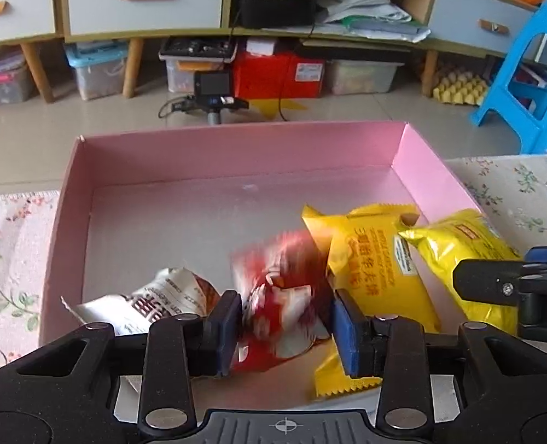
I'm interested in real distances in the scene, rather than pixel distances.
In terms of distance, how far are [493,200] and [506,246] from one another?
0.514 feet

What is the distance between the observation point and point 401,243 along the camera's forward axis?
8.09 inches

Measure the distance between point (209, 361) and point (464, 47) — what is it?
121.5 centimetres

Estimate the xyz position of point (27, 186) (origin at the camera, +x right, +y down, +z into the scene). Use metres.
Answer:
(-0.511, -0.068, 0.737)

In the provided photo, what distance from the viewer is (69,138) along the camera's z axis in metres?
0.852

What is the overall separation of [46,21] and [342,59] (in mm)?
755

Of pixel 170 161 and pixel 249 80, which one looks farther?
pixel 249 80

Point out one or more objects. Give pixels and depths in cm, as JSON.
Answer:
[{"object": "blurred red snack packet", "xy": [279, 305], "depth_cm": 13.5}, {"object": "white packet", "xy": [156, 299], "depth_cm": 17.2}, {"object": "pink box", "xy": [232, 157], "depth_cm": 29.1}]

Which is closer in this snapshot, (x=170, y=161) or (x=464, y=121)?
(x=170, y=161)

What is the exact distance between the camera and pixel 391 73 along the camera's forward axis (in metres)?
1.110

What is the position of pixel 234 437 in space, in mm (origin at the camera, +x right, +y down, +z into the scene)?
(-6, 33, 56)

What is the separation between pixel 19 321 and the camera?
0.658ft

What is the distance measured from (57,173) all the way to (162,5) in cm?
43.7

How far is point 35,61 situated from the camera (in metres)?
0.841

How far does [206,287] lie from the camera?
194mm

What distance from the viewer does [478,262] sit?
0.154 meters

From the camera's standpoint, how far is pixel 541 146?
2.841 feet

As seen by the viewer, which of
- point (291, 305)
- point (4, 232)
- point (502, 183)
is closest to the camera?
point (291, 305)
